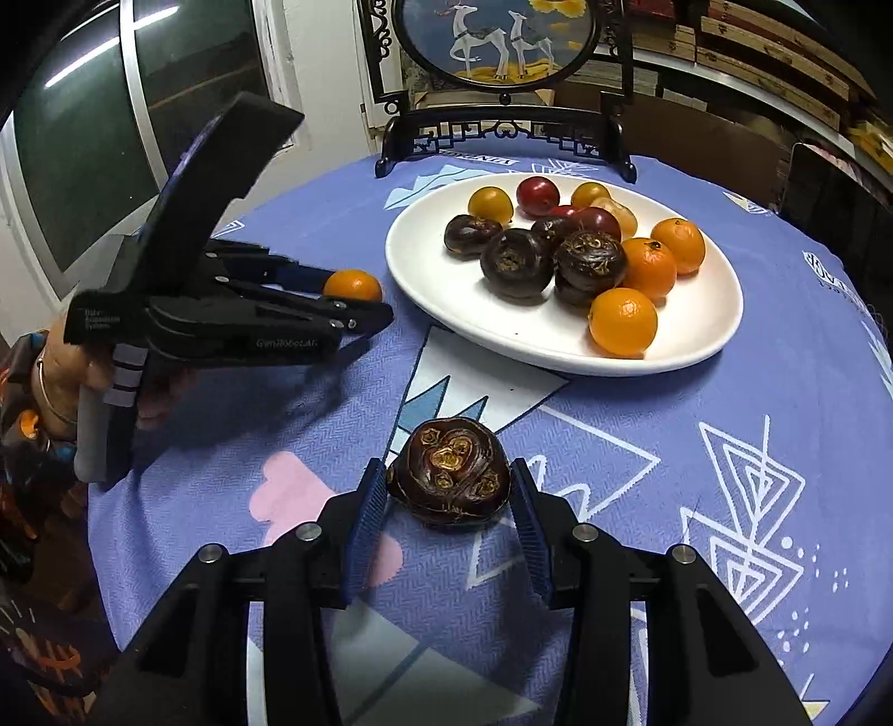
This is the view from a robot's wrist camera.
Question: If this photo were rotated 90 degrees clockwise, would the dark brown wrinkled fruit seen at x=447, y=474 be above or below the orange seen at x=621, y=313?
Answer: above

Question: Keeping the dark brown wrinkled fruit seen at x=447, y=474 visible while masking the orange seen at x=621, y=313, from which side of the image should a card slide in: left or right?
Answer: right

